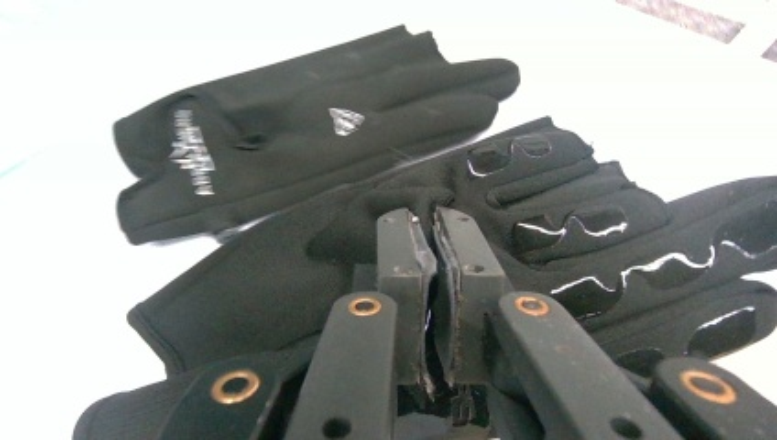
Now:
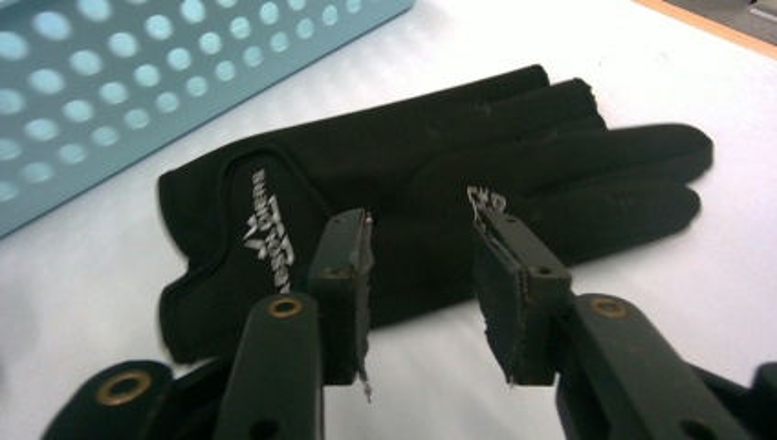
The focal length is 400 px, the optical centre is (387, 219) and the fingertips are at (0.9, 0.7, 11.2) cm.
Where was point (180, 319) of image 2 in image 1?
[131, 212]
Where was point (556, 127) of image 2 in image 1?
[407, 65]
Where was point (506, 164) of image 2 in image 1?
[363, 91]
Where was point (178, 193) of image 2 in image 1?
[128, 132]
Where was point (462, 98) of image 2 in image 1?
[341, 50]
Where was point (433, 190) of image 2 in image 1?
[309, 113]
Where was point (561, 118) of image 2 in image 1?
[412, 58]
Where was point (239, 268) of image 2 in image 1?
[172, 177]
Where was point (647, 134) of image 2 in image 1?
[471, 65]
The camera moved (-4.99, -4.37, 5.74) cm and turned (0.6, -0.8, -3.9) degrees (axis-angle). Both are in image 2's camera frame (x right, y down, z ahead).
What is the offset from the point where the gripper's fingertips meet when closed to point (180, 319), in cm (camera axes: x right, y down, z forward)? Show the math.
In image 1: (131, 212)
Lens distortion: small
With the camera's turn undone = (131, 212) rotated by (-0.6, 0.8, 3.9) degrees = (140, 199)
Disparity in y = 199 − 319 = -120 px
Pixels from centre = 199 − 219 = -20 px
Depth = (focal length × move down − pixels from centre × move ahead) / disparity = (400 × (-4.37) − (-20) × 5.74) / (-120) = (-1748 − (-114.8)) / (-120) = -1633.2 / (-120) = 13.6 cm
Right of the camera = (x − centre x) × depth / focal length = (180 − 387) × 13.6 / 400 = -7.0 cm
Down from the camera = (y − centre y) × depth / focal length = (319 − 219) × 13.6 / 400 = 3.4 cm
From the fingertips = (right, down, depth) − fingertips = (-7.0, 3.4, 13.6) − (0.9, 0.7, 11.2) = (-7.9, 2.7, 2.4) cm
If I closed now, would that point be between the fingertips? no
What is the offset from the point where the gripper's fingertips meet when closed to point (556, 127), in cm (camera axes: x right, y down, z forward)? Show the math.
In image 1: (407, 65)
Lens distortion: small
With the camera's turn undone = (407, 65) rotated by (-0.6, 0.8, 3.9) degrees = (423, 72)
Disparity in x = 423 − 556 = -133 px
Pixels from centre = 423 − 387 = 36 px
Depth = (focal length × move right − pixels from centre × move ahead) / disparity = (400 × (-4.99) − 36 × 5.74) / (-133) = (-1996 − 206.64) / (-133) = -2202.64 / (-133) = 16.6 cm
Right of the camera = (x − centre x) × depth / focal length = (556 − 387) × 16.6 / 400 = 7.0 cm
Down from the camera = (y − centre y) × depth / focal length = (127 − 219) × 16.6 / 400 = -3.8 cm
From the fingertips = (right, down, depth) − fingertips = (7.0, -3.8, 16.6) − (0.9, 0.7, 11.2) = (6.1, -4.5, 5.4) cm
If I closed now, would that point be between the fingertips? no
